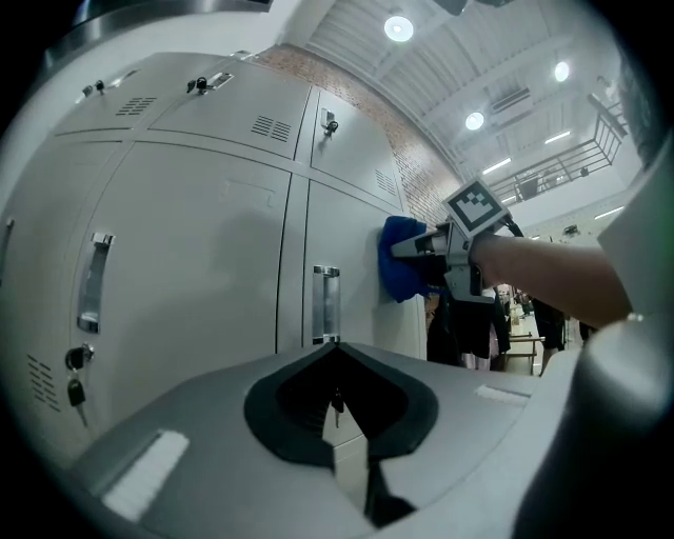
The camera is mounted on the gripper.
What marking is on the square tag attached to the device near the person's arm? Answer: A black-and-white pixel-like pattern
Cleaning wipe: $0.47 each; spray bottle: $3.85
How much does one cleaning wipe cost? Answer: One cleaning wipe costs $0.47.
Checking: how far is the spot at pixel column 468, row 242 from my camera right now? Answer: 6.4 in
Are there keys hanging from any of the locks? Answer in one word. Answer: Yes
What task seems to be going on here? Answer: Someone seems to be wiping the metal cabinets with a cloth held in a gripper.
